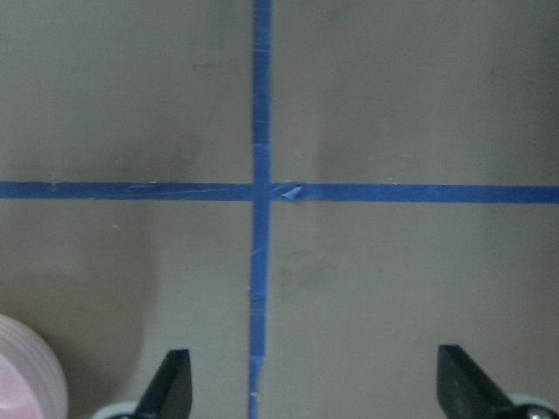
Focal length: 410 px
Tell me the distance between the camera and the spot at pixel 279,215. I need it in mm. Tell me briefly.
Answer: It's about 229 millimetres away.
how far away is the spot at pixel 527,166 from the camera in this shot
I need it in mm. Tell me briefly.
Answer: That's 221 millimetres.
Can you measure the spot at pixel 286,324 to the spot at pixel 456,148? I need it in mm. Tell me briefly.
Answer: That's roughly 138 millimetres.
Please give distance of the spot at pixel 231,404 from the spot at pixel 191,193. I need it in mm. Tell me briefly.
Answer: They're about 134 millimetres apart.
